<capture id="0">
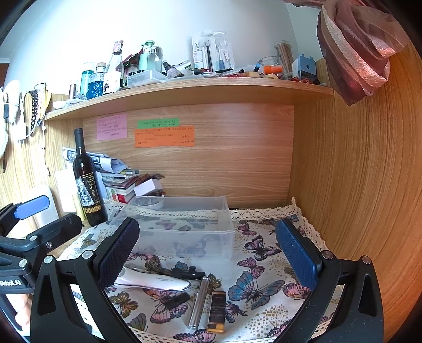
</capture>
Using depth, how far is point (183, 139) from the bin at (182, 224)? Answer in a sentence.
I get 25.6 cm.

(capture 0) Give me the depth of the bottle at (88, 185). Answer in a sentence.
It's about 36.1 cm away.

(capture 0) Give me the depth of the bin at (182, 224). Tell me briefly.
Around 42.9 cm.

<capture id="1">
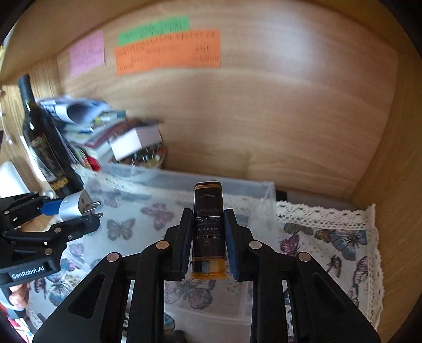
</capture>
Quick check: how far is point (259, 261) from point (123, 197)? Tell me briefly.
27.2 cm or so.

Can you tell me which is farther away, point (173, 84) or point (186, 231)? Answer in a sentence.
Point (173, 84) is the farther one.

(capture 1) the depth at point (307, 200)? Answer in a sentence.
Point (307, 200) sits about 25.2 cm away.

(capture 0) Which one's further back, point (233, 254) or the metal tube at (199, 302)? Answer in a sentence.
That would be point (233, 254).

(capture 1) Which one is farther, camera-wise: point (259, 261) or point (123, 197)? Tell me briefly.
Point (123, 197), by depth.

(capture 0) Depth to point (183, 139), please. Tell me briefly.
Looks like 49.3 cm.

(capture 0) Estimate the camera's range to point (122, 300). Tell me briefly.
18.2 cm, roughly.

